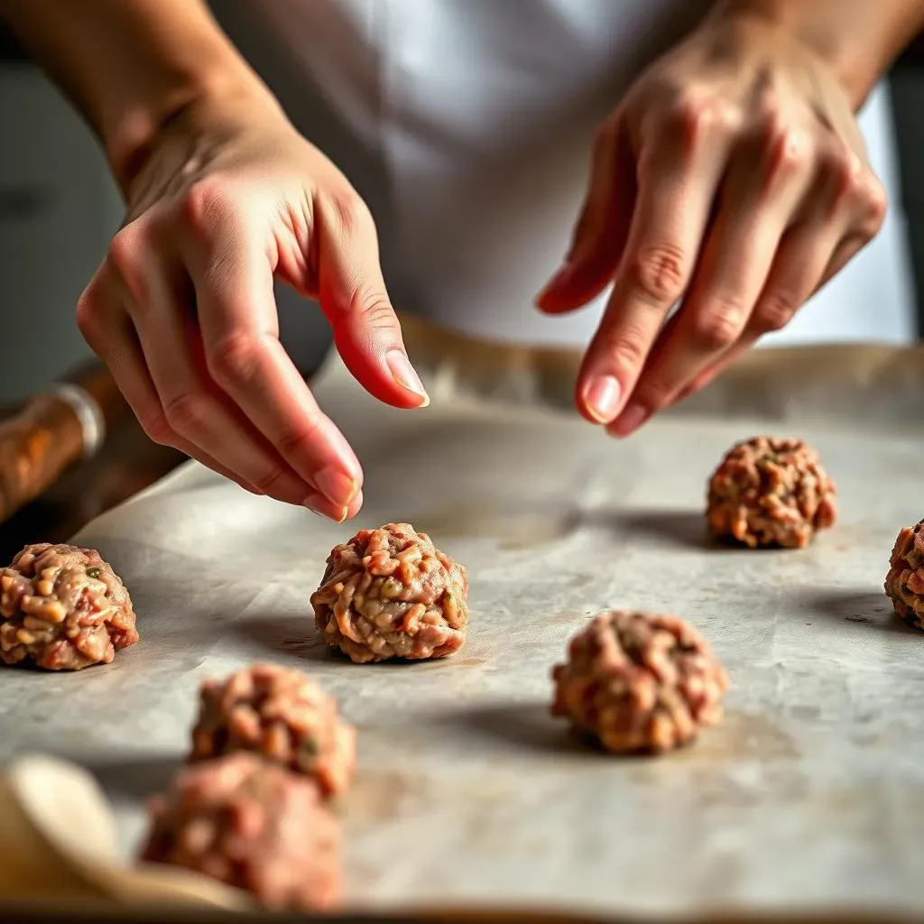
[request] Say the depth of the raw meatball at (251, 832). [cm]
[reply] 37.2
[request] Please, the length of the raw meatball at (251, 832) in cm?
[reply] 3.9
